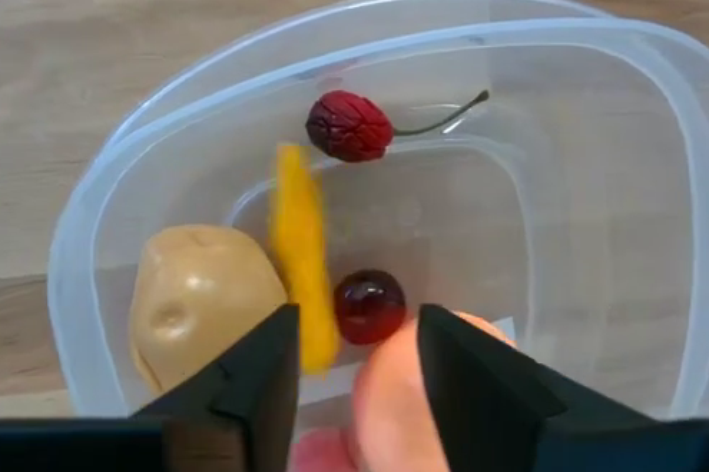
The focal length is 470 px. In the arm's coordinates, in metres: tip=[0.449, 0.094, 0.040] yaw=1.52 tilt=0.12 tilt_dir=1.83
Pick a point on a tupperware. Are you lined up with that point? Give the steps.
Tupperware: at (93, 229)
Spot straight below the gripper: (348, 280)
Gap right in the image ≈ -0.077 m
Gap up in the image ≈ 0.015 m
Image right, in the arm's axes = (cos(yaw), sin(yaw)) = (cos(1.52), sin(1.52)) = (0.051, 0.999)
Image up, in the arm's axes = (-sin(yaw), cos(yaw)) = (-0.999, 0.051)
Move = gap right × image right + gap up × image up = -0.077 × (0.051, 0.999) + 0.015 × (-0.999, 0.051) = (-0.019, -0.076) m
Goal = tip + move = (0.449, 0.094) + (-0.019, -0.076) = (0.430, 0.018) m
Length of the move = √((-0.019)² + (-0.076)²) = 0.078 m
Lined up (within 0.02 m)? 0.078 ≥ 0.02, so no
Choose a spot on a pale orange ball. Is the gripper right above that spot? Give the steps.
Pale orange ball: at (387, 401)
Spot straight below the gripper: (348, 280)
Gap right in the image ≈ 0.008 m
Gap up in the image ≈ -0.027 m
Image right, in the arm's axes = (cos(yaw), sin(yaw)) = (cos(1.52), sin(1.52)) = (0.051, 0.999)
Image up, in the arm's axes = (-sin(yaw), cos(yaw)) = (-0.999, 0.051)
Move = gap right × image right + gap up × image up = 0.008 × (0.051, 0.999) + (-0.027) × (-0.999, 0.051) = (0.027, 0.007) m
Goal = tip + move = (0.449, 0.094) + (0.027, 0.007) = (0.476, 0.101) m
Length of the move = √(0.027² + 0.007²) = 0.028 m
Lined up (within 0.02 m)? 0.028 ≥ 0.02, so no
